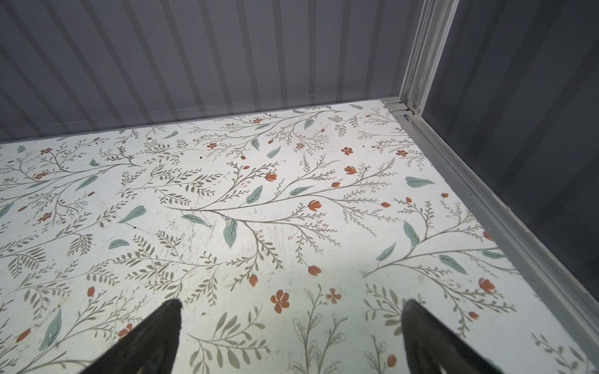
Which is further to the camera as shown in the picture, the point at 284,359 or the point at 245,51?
the point at 245,51

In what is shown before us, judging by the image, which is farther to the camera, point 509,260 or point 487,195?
point 487,195

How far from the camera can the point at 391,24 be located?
15.02 inches

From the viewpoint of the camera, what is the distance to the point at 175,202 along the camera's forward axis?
0.898 feet

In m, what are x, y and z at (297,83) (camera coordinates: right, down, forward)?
(-0.005, -0.188, 0.430)

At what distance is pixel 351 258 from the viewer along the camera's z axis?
217mm

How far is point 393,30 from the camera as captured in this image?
0.388 meters

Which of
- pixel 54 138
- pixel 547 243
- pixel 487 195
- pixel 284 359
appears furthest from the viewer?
pixel 54 138

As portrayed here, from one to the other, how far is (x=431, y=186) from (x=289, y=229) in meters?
0.180

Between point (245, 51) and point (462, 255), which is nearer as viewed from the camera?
point (462, 255)

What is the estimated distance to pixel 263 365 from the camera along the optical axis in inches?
6.41

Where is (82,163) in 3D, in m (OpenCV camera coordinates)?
(-0.339, -0.035, 0.336)

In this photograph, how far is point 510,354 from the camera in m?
0.163

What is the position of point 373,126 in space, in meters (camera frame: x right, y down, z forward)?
(0.122, -0.094, 0.369)

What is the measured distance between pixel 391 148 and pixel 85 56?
0.520 m

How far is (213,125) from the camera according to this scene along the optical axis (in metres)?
0.393

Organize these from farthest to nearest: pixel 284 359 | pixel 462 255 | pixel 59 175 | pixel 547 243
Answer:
pixel 59 175
pixel 547 243
pixel 462 255
pixel 284 359

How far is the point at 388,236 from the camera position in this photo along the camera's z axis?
0.757 ft

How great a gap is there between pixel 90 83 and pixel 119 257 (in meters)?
0.352

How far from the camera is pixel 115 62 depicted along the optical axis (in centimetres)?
37.4

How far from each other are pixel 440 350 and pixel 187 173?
1.043 ft

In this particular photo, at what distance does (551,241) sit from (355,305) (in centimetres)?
22.6

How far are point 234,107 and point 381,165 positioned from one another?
309 millimetres
